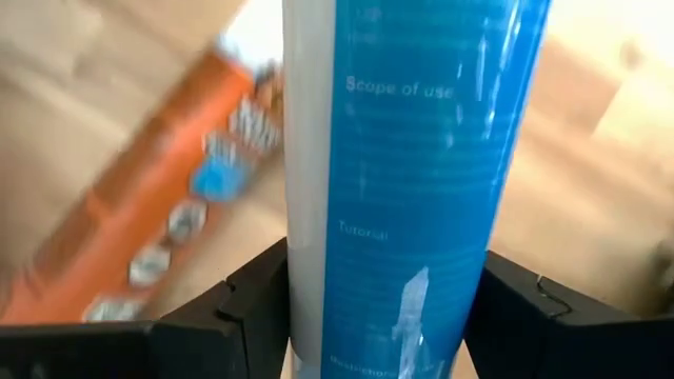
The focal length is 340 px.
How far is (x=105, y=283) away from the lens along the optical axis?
0.126m

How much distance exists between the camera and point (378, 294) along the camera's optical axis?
6.9cm

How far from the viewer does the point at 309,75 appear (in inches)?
2.36

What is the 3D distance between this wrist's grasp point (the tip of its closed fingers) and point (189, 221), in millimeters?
79

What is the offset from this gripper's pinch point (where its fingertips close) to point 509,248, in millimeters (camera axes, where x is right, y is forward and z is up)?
(80, 80, -14)

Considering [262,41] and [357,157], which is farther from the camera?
[262,41]

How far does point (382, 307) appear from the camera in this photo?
0.231 feet

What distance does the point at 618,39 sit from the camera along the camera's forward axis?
19.5 centimetres

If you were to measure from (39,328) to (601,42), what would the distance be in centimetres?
25.9

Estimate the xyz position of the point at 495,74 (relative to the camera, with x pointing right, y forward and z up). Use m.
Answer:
(0.024, 0.055, 0.019)

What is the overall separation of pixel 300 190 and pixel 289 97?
1.8cm

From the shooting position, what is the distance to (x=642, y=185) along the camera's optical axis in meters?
0.193

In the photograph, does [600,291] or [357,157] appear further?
[600,291]

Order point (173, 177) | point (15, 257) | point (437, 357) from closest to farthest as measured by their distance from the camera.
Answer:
point (437, 357) → point (173, 177) → point (15, 257)

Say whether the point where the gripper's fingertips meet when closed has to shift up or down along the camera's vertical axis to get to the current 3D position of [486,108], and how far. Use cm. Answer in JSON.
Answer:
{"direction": "up", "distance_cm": 3.2}

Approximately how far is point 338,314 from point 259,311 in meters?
0.017

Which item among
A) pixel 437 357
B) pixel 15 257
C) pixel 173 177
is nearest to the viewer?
pixel 437 357

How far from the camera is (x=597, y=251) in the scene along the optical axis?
0.190 m

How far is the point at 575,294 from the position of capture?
66 mm

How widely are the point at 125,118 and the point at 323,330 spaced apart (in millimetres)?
170

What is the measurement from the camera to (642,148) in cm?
19.4

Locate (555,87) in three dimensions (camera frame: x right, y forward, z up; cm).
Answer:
(11.9, 19.2, 5.8)

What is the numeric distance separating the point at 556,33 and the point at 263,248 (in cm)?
20.2

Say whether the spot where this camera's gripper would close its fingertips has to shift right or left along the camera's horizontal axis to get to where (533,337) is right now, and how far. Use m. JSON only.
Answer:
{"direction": "right", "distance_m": 0.024}

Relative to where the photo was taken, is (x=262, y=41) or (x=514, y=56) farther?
(x=262, y=41)

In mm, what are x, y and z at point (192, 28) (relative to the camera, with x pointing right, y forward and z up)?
(-84, 185, 88)

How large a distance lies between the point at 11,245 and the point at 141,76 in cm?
10.9
